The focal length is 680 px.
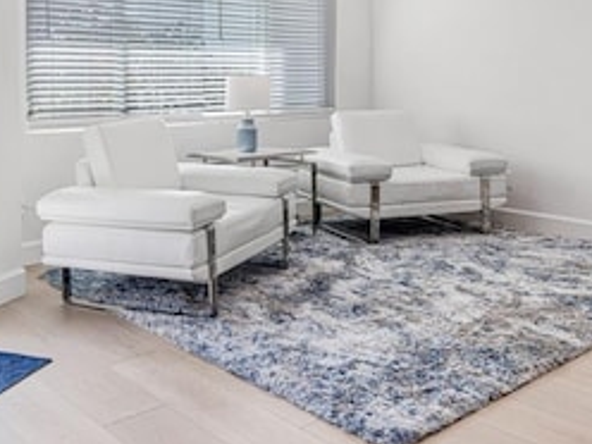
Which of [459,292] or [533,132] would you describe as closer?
[459,292]

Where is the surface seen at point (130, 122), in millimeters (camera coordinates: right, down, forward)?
(-935, -559, 3685)

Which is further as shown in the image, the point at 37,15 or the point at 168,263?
the point at 37,15

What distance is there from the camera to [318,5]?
5.79 meters

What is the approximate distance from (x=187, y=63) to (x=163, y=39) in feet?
0.89

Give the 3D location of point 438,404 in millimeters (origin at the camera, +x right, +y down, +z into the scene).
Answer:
(448, 575, 2398)

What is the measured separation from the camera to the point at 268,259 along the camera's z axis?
13.8 feet

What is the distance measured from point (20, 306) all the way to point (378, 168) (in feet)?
7.70

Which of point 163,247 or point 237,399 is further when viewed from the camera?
point 163,247

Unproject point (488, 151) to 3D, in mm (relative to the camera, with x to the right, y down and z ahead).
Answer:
(1454, -573, 5379)

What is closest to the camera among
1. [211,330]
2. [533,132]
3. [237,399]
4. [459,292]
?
[237,399]

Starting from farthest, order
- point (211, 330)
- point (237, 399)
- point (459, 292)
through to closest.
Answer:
point (459, 292)
point (211, 330)
point (237, 399)

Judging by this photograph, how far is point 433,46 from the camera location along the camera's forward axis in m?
5.65

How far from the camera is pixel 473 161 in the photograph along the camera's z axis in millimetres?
4793

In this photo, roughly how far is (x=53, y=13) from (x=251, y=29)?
173cm

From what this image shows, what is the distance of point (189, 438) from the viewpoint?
216cm

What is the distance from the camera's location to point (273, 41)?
18.0 feet

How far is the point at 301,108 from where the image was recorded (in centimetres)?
579

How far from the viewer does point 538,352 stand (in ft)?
9.41

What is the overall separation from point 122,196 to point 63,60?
1537mm

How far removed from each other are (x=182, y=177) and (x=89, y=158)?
2.04 ft

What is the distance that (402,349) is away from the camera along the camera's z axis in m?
2.86

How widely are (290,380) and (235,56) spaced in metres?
3.32
